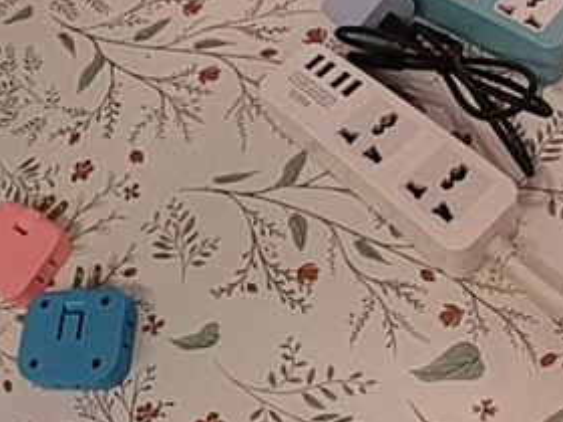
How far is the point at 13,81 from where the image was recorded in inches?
19.95

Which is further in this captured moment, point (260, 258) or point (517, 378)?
point (260, 258)

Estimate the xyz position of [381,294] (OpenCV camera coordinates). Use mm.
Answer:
(50, 41, 340)

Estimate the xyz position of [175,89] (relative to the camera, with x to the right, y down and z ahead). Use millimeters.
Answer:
(-70, -81, 450)

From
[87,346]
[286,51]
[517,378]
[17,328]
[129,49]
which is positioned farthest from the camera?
[129,49]

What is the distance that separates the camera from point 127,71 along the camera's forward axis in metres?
0.473

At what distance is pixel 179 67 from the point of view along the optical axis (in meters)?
0.461

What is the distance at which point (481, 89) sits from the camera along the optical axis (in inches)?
13.53

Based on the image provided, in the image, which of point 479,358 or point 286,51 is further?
point 286,51

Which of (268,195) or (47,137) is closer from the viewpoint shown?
(268,195)

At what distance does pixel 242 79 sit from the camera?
17.29 inches

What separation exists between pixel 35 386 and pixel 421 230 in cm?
22.6

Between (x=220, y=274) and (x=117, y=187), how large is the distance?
0.099 meters

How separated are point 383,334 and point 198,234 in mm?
122

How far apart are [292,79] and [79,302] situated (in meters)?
0.173

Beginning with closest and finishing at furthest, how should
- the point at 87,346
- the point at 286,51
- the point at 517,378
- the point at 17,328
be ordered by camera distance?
the point at 517,378
the point at 87,346
the point at 17,328
the point at 286,51

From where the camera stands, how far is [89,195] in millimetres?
423

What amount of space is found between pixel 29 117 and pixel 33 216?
10.7 centimetres

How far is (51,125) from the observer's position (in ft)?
1.534

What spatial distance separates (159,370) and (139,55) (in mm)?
238

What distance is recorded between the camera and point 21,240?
0.398 meters

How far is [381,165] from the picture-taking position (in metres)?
0.342

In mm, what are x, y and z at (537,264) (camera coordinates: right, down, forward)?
(127, 25, 325)
